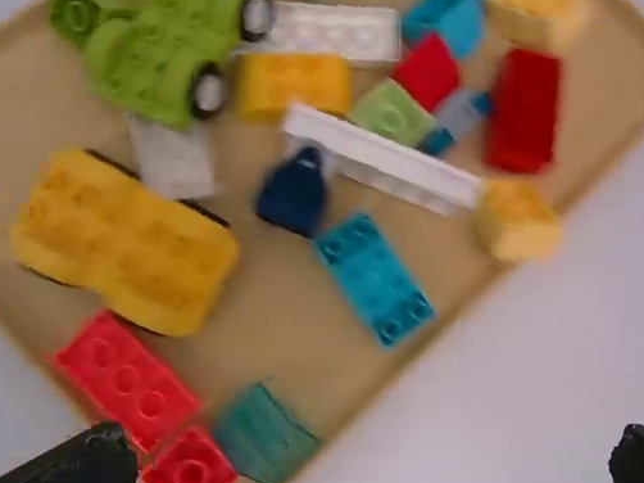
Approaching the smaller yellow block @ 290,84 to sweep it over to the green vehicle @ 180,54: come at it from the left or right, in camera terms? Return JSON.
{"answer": "right"}
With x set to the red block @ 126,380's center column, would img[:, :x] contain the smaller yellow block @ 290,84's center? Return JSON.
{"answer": "no"}
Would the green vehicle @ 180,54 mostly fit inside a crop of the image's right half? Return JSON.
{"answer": "no"}
